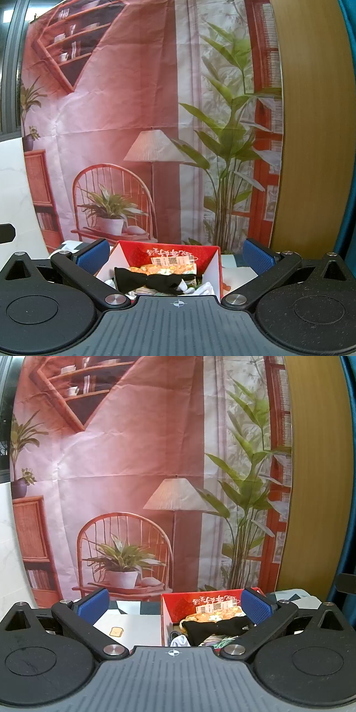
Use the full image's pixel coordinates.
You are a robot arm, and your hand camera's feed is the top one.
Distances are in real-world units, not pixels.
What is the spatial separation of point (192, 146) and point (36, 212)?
38.39 inches

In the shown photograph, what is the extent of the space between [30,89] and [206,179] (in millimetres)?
1023

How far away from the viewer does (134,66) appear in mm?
719

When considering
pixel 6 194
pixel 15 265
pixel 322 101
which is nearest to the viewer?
pixel 15 265

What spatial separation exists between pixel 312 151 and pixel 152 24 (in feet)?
2.632

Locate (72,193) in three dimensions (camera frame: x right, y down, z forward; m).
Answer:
(-0.520, 0.070, 0.914)

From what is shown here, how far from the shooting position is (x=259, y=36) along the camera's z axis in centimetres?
60.8

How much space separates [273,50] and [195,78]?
338 mm

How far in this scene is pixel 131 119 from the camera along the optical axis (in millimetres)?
777

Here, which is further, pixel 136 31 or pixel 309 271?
pixel 136 31

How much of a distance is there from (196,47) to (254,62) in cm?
22.2

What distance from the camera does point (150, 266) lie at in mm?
579

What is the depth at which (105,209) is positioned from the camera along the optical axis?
90.4 cm

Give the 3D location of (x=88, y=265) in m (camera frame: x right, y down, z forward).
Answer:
(-0.047, 0.045, 0.092)

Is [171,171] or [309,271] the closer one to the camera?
[309,271]

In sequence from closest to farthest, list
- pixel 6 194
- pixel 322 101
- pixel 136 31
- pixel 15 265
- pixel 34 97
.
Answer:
pixel 15 265, pixel 322 101, pixel 136 31, pixel 34 97, pixel 6 194

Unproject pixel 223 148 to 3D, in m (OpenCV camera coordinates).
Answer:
(0.170, -0.112, 0.750)

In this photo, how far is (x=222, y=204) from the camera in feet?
2.647

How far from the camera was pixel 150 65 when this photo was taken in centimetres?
70.9

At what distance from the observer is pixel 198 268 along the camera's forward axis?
58.0 centimetres

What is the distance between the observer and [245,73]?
0.663 m

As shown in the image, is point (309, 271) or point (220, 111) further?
point (220, 111)

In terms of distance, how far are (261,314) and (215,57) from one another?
79.9 cm
